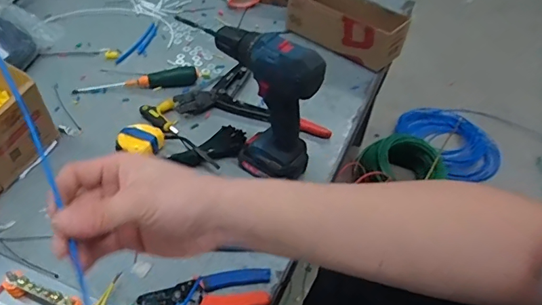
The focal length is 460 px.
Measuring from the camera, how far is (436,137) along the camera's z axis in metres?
1.460

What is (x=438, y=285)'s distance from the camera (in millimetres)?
392

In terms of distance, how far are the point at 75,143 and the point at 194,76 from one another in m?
0.253

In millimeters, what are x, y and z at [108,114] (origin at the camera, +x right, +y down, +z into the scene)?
(-288, -67, 792)

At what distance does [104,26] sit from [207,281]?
68.3 cm

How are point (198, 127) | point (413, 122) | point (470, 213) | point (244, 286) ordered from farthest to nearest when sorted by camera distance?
point (413, 122) → point (198, 127) → point (244, 286) → point (470, 213)

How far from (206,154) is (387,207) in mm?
364

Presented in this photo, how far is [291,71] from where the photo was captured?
564 millimetres

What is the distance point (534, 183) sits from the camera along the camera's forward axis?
1.468m

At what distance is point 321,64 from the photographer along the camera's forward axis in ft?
1.874

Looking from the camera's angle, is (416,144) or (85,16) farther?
(416,144)

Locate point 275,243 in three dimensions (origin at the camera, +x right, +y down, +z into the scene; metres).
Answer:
(0.002, 0.072, 0.370)

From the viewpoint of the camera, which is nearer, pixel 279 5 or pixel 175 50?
pixel 175 50

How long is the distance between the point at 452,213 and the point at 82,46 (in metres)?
0.822

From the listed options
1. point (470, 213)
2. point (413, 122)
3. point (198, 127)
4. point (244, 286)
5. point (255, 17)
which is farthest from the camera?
point (413, 122)

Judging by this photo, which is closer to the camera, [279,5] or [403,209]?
[403,209]

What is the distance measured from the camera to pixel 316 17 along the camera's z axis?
37.73 inches

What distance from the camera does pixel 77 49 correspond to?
3.078 feet

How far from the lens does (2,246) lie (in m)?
0.580

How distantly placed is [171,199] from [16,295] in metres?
0.332

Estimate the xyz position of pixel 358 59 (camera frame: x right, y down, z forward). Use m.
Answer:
(0.166, -0.181, 0.945)

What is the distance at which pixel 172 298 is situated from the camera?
549 mm

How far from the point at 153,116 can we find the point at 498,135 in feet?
3.906
